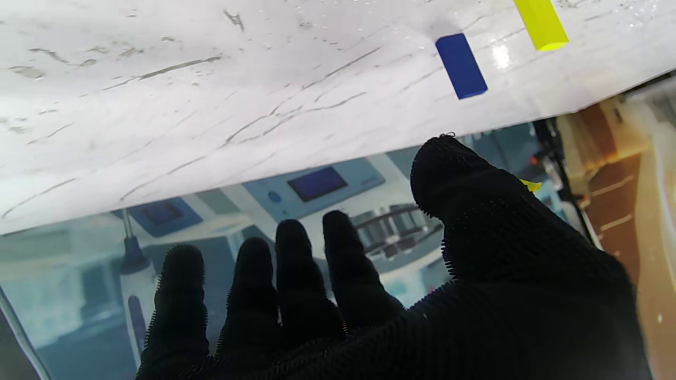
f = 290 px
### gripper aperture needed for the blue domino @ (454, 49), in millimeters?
20 millimeters or so.

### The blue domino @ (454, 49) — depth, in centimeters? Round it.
The camera is 19 centimeters from the blue domino @ (454, 49).

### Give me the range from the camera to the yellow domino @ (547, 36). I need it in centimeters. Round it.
I'd estimate 15 centimeters.

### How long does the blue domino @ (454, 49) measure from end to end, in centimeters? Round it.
Somewhere around 4 centimeters.

